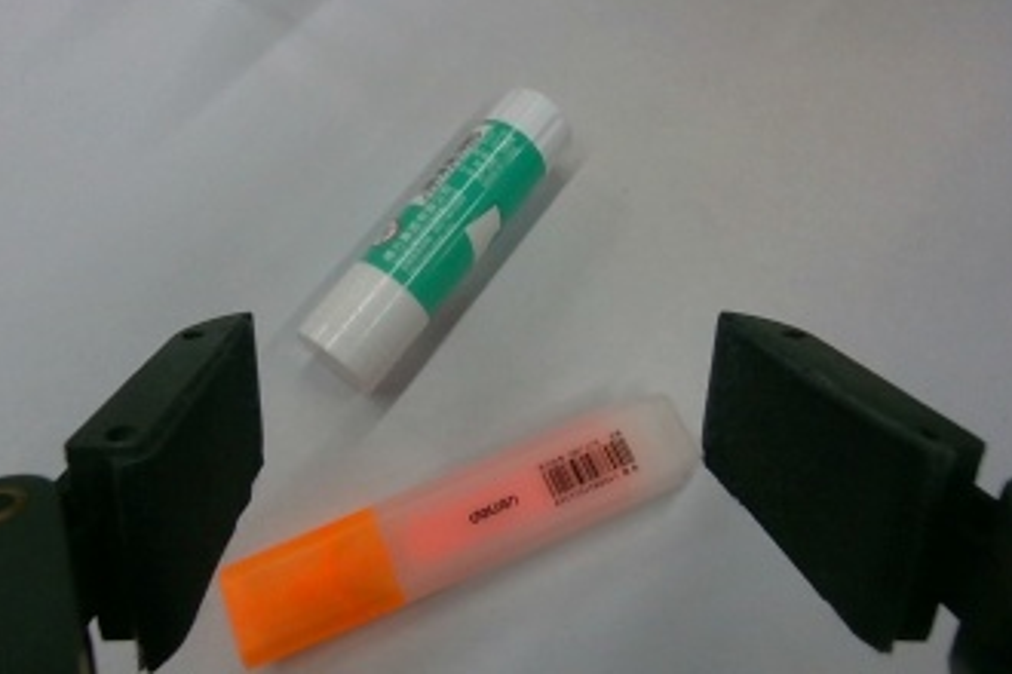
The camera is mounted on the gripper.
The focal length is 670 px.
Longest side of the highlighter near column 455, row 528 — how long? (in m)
0.117 meters

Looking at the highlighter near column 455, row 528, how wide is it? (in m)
0.023 meters

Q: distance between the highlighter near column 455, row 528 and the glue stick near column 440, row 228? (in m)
0.075 meters

